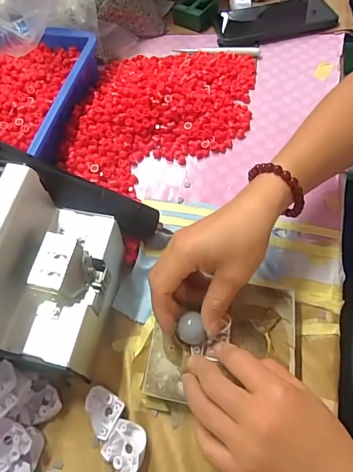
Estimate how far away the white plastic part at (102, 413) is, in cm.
32.3
